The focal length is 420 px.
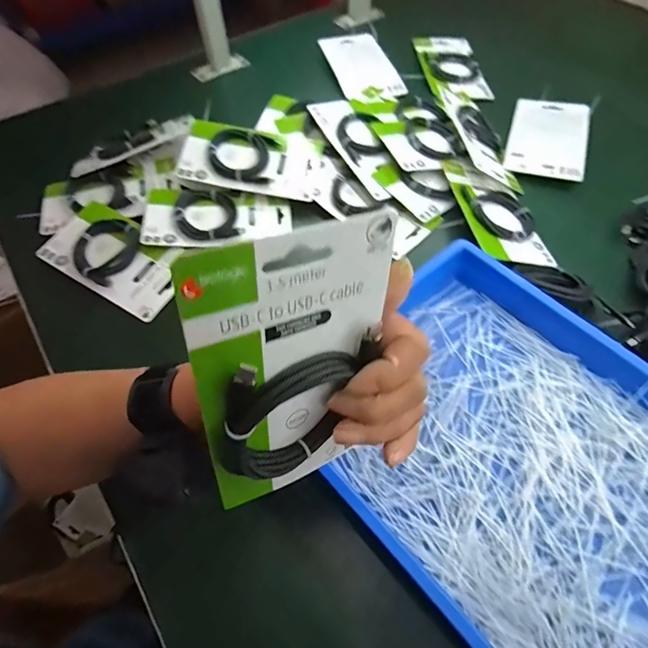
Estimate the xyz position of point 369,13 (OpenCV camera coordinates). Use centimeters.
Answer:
(9.3, -63.9, 87.0)

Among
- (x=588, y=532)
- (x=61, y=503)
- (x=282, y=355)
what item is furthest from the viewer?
(x=61, y=503)

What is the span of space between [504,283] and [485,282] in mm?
20

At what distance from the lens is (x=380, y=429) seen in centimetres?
23.3

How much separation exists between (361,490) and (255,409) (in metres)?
0.199

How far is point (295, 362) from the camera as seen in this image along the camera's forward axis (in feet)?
0.683

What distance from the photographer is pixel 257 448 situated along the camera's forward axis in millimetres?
229

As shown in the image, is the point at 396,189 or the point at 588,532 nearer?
the point at 588,532

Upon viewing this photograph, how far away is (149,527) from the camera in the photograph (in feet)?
1.167

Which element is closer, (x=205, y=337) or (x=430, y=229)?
(x=205, y=337)

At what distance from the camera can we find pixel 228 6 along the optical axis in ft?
7.371

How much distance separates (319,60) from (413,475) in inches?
28.55

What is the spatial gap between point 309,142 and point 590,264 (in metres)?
0.405

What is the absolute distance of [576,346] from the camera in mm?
428

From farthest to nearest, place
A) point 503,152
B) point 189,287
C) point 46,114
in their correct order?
point 46,114 > point 503,152 > point 189,287

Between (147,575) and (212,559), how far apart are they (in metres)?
0.052

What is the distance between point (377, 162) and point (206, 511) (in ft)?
1.519

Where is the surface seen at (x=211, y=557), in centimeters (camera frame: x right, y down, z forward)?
(-9.7, 20.2, 36.5)

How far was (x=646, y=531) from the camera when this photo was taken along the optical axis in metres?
0.337

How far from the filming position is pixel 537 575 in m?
0.318

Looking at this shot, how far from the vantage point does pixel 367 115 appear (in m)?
0.601

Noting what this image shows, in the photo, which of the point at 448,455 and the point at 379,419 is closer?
the point at 379,419

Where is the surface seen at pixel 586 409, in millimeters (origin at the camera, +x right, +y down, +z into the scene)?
(243, 79, 391)
